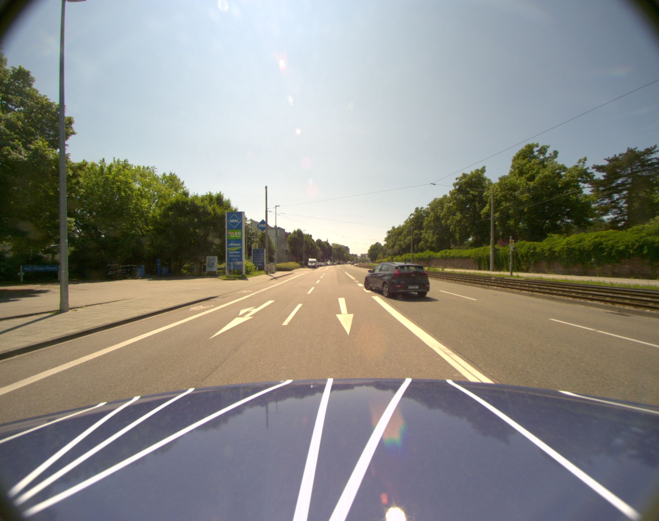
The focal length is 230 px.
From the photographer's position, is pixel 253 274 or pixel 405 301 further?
pixel 253 274

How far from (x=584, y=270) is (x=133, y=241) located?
44.8 meters

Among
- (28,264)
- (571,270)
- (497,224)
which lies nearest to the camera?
(571,270)

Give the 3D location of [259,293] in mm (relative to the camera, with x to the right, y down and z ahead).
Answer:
(-4193, 1782, 13714)

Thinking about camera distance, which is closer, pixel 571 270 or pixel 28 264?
pixel 571 270

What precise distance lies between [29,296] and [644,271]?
37820 mm

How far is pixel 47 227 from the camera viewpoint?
1513cm

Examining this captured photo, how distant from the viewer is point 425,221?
52272mm

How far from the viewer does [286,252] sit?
69.8 meters

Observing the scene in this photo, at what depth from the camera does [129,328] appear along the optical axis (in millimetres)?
6831

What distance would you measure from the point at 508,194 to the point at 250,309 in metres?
34.9

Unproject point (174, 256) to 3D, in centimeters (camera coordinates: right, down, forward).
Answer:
(-1943, -88, 2868)

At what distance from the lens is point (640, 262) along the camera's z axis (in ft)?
51.3

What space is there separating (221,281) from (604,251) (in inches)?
1201

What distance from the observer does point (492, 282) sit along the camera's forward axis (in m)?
18.7

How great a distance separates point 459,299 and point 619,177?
133 ft

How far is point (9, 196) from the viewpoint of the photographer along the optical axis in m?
12.4

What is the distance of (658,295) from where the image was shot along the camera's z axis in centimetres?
1039

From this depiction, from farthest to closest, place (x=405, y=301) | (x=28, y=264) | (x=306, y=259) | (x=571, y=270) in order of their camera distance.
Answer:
(x=306, y=259) → (x=28, y=264) → (x=571, y=270) → (x=405, y=301)

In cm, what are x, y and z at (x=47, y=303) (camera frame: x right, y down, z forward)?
(-1224, 176, 1000)

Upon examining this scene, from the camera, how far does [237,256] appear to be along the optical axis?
24.4 m

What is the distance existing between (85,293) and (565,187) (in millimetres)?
42997

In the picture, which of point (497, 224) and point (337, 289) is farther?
point (497, 224)
